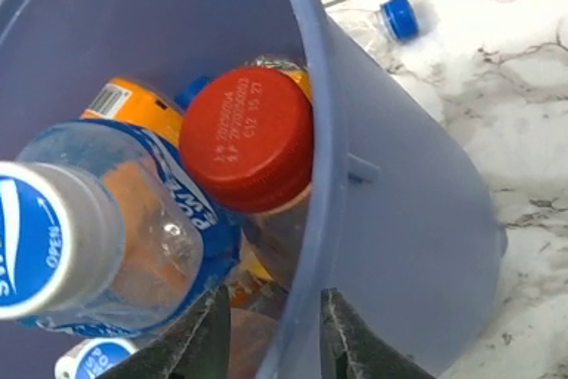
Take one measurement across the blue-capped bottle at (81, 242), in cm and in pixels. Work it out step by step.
Actual size ≈ 5.9 cm
Opposite edges: (32, 141), (126, 336)
Size in the image = √((126 − 32)² + (336 − 141)²) = 216 px
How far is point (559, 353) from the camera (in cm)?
36.5
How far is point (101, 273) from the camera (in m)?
0.121
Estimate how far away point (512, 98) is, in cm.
40.7
